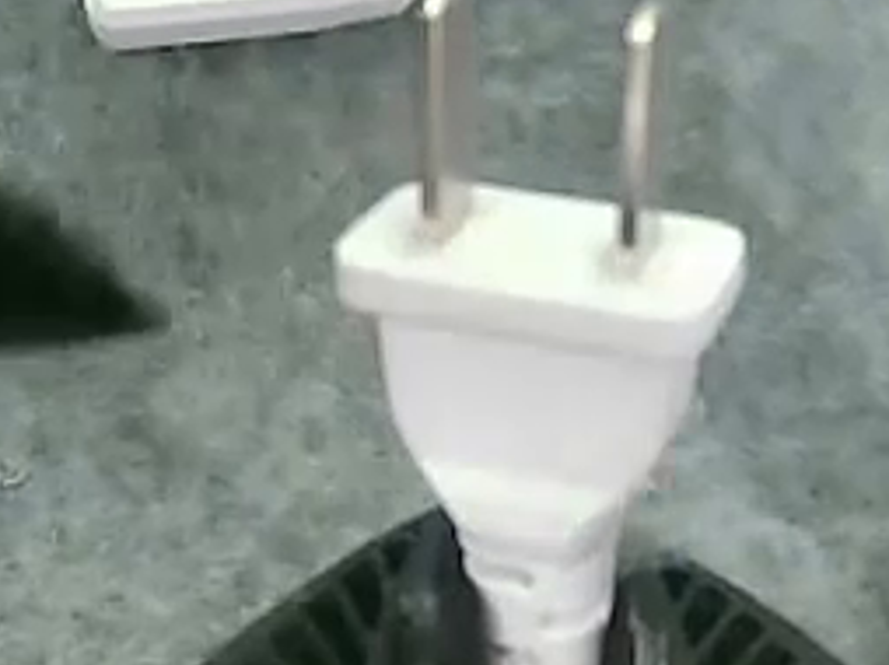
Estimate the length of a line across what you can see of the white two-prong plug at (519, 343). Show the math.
True span ≈ 2.4 cm
Edges: (336, 278), (686, 402)
Span in the image = √((686 − 336)² + (402 − 278)²) = 371 px
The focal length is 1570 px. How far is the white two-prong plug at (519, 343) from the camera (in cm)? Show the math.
Distance from the camera = focal length × true span ÷ span in the image = 1570 × 2.4 ÷ 371 = 10.2 cm
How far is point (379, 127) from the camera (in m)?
0.252
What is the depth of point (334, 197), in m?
0.250
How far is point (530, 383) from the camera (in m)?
0.101
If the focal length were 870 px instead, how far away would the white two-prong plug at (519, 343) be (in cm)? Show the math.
Distance from the camera = focal length × true span ÷ span in the image = 870 × 2.4 ÷ 371 = 5.6 cm
